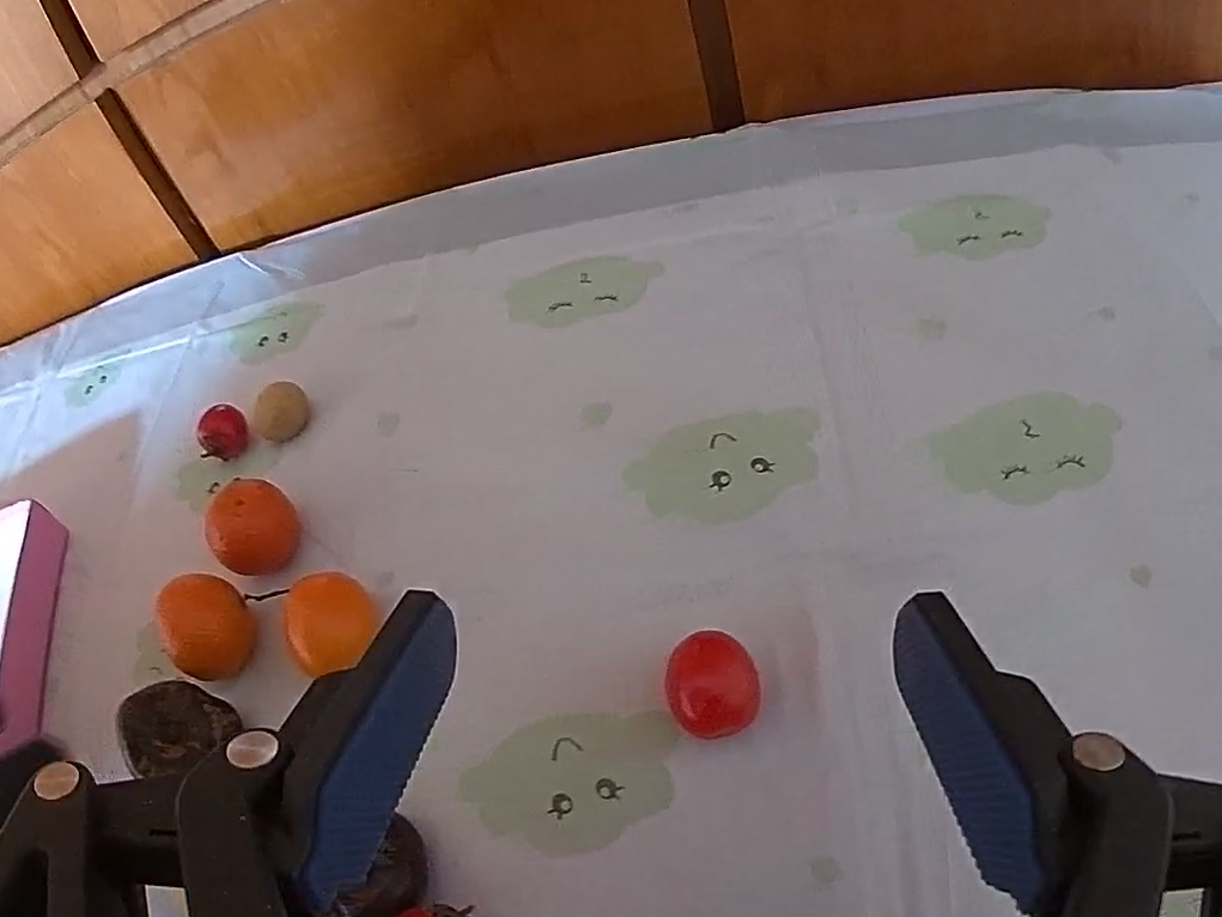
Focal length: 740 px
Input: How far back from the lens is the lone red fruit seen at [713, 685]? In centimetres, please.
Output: About 18.9cm
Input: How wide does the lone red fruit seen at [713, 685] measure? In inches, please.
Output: About 1.0in
